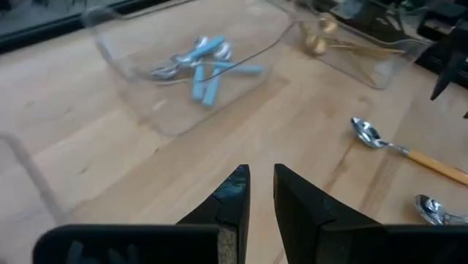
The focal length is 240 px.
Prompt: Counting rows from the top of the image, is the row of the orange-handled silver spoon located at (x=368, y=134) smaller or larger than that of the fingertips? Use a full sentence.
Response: The row number is smaller for the orange-handled silver spoon located at (x=368, y=134).

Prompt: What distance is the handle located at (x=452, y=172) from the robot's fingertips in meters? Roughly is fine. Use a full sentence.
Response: The distance from the fingertips to the handle located at (x=452, y=172) is 0.40 m.

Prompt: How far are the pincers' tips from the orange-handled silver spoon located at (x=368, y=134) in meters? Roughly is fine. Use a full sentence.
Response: Measured from the fingertips, the orange-handled silver spoon located at (x=368, y=134) is 0.32 m away.

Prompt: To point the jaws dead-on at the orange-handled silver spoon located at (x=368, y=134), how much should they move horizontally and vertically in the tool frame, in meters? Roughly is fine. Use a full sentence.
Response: The sideways and vertical offset from the gripper's axis to the orange-handled silver spoon located at (x=368, y=134) is 0.19 m right and 0.07 m down.

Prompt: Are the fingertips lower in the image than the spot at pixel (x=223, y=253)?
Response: No.

